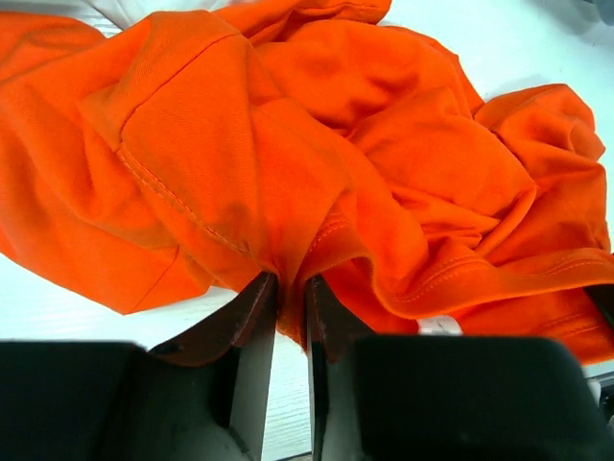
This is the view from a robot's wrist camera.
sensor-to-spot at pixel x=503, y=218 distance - 230 mm
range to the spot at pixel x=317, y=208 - 146 mm
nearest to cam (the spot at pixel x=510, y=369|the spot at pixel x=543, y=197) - the spot at pixel x=510, y=369
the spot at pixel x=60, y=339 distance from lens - 210 mm
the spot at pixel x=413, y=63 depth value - 194 mm
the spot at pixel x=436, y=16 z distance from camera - 244 mm
